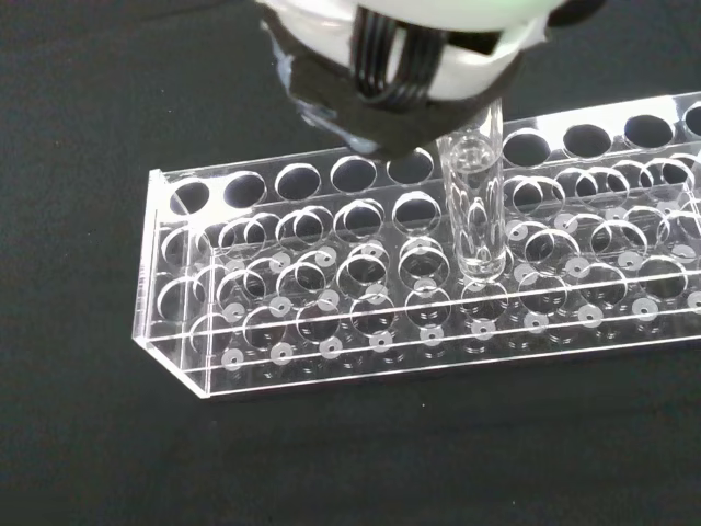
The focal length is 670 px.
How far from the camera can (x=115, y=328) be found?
1.120ft

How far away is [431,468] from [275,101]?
229 millimetres

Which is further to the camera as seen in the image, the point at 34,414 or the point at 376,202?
the point at 34,414

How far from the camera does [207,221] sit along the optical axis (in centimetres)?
28.8

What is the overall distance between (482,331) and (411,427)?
0.053 meters

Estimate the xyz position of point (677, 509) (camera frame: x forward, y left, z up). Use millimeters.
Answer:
(266, -128, -97)

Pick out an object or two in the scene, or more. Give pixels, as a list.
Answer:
- clear plastic rack (329, 329)
- clear test tube (478, 208)

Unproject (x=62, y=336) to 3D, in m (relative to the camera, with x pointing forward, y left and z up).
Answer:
(0.343, 0.148, -0.037)

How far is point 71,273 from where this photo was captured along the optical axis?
361 mm

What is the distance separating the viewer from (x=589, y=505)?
27.1cm

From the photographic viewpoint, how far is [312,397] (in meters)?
0.309

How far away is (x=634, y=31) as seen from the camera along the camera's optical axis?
0.382 metres

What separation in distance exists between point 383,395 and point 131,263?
0.155 meters

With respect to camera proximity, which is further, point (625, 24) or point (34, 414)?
point (625, 24)

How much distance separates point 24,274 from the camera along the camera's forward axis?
0.365 meters

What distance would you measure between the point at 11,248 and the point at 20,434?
0.358 ft

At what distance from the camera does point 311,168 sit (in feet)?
0.925

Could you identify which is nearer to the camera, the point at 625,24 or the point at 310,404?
the point at 310,404
